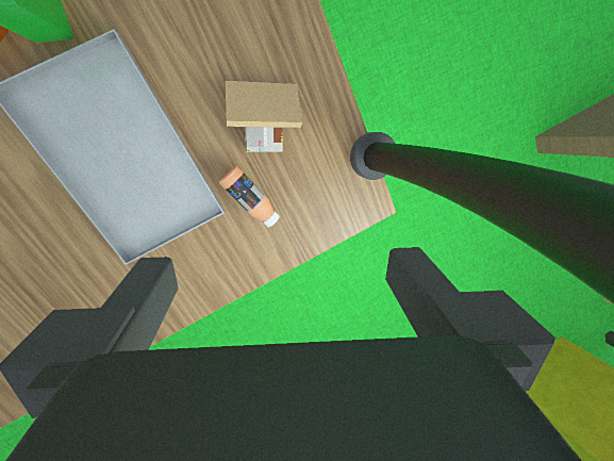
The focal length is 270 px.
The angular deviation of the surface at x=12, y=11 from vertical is 0 degrees.
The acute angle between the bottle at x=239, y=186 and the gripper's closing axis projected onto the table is 51 degrees.
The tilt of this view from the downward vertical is 25 degrees.
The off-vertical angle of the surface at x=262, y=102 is 55 degrees.
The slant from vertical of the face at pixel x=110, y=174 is 90 degrees.
